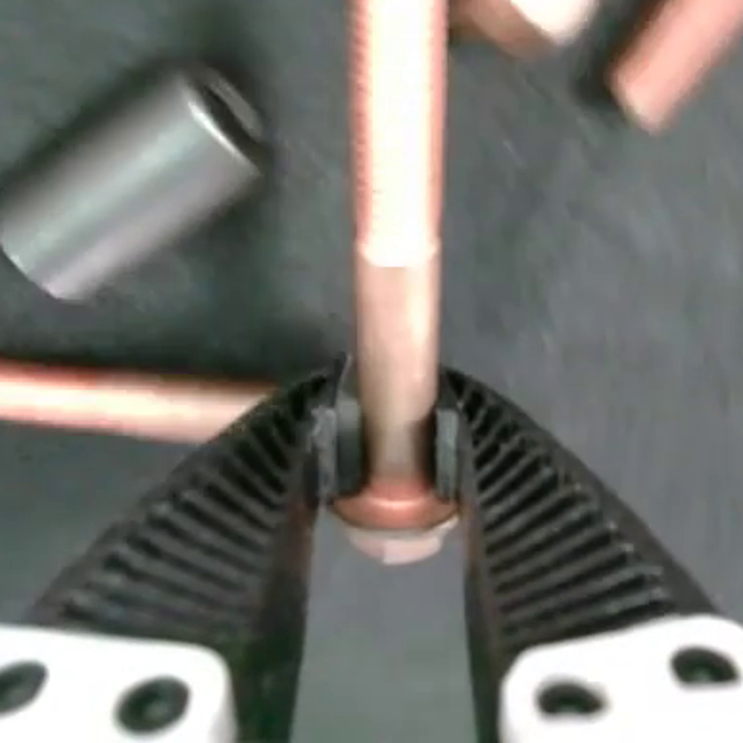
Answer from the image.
* **the loose sleeve measured length:** 3.8 cm
* **the loose sleeve span across:** 1.8 cm
* **the loose sleeve at (x=129, y=183) to the copper-coloured bolt at (x=398, y=206) dist:** 3.6 cm
* **the copper-coloured bolt z-depth:** 10.2 cm
